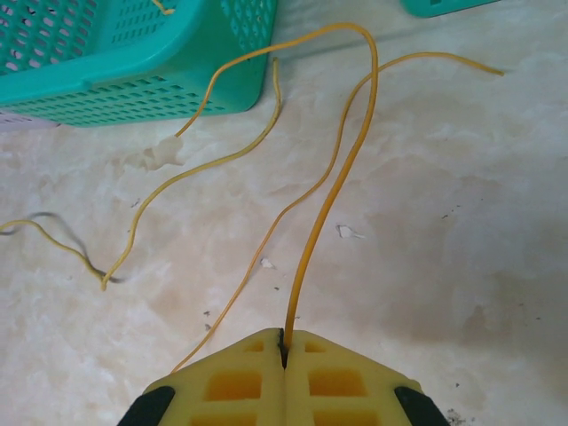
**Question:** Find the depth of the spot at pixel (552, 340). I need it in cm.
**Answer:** about 14.7 cm

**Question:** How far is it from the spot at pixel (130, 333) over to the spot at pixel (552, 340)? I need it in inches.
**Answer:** about 9.6 in

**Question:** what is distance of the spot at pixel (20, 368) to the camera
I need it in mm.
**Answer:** about 278 mm

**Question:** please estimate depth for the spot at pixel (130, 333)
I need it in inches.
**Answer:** about 9.5 in

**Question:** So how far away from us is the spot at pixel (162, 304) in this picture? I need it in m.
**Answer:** about 0.236 m

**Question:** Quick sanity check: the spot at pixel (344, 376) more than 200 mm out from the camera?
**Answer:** nope

